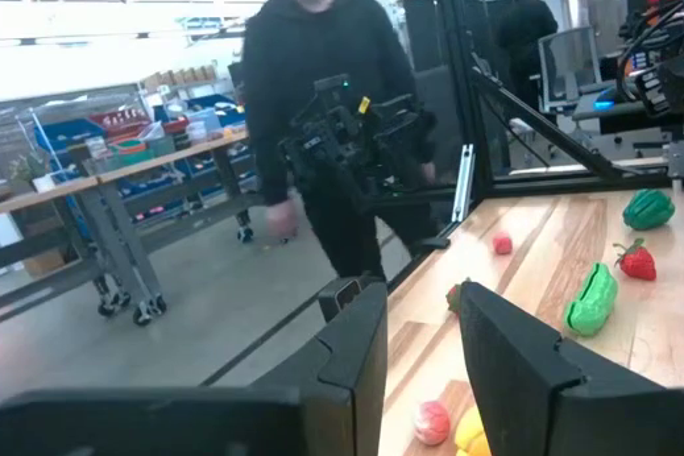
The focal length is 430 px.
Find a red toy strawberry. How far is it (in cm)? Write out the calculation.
Pixel: (635, 261)
Endpoints: (632, 243), (638, 277)
Apparent size = √((638 − 632)² + (277 − 243)²) = 35 px
Physical size ≈ 3.6 cm
Depth = focal length × physical size ÷ apparent size = 430 × 3.6 ÷ 35 = 44.2 cm
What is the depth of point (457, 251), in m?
0.624
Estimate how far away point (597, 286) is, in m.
0.398
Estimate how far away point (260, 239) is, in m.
3.945
